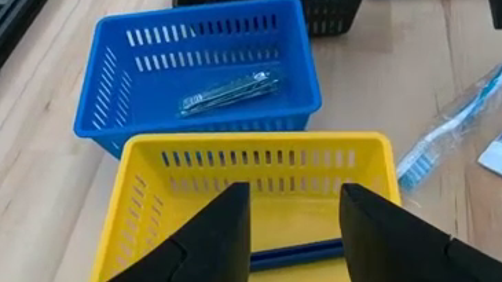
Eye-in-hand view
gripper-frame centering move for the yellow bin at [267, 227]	left: 4 mm, down: 99 mm
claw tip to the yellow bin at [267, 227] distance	177 mm
